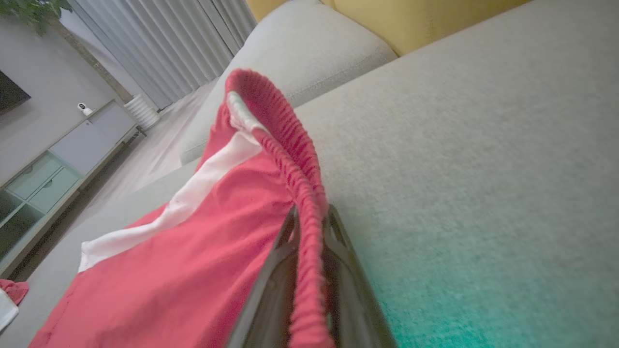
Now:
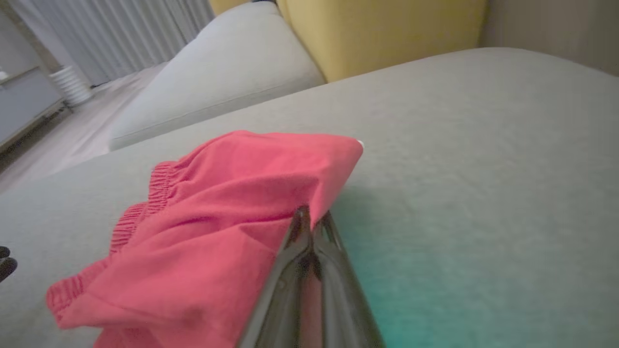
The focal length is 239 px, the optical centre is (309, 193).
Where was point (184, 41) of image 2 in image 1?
[231, 55]
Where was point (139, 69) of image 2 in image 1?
[195, 88]
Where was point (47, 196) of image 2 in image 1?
[129, 218]
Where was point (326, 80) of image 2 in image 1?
[398, 53]
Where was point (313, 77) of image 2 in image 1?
[384, 51]
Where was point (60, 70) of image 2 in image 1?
[131, 99]
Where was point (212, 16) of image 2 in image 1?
[254, 24]
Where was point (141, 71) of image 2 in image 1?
[198, 89]
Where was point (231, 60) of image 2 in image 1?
[287, 54]
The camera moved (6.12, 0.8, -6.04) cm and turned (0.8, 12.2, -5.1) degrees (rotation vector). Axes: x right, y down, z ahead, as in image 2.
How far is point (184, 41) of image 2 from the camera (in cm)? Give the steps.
Same point in image 1: (231, 55)
Lens distortion: small
Corrected for the turn = (231, 55) rotated by (-0.8, -12.2, 5.1) degrees = (185, 38)
Parallax in y = 38 − 41 = -3 px, too small to triangulate
Estimated depth ≈ 306.5 cm
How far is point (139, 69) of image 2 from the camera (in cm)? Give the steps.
Same point in image 1: (195, 88)
Lens distortion: small
Corrected for the turn = (195, 88) rotated by (-0.8, -12.2, 5.1) degrees = (137, 65)
Parallax in y = 65 − 69 = -4 px, too small to triangulate
Estimated depth ≈ 316.6 cm
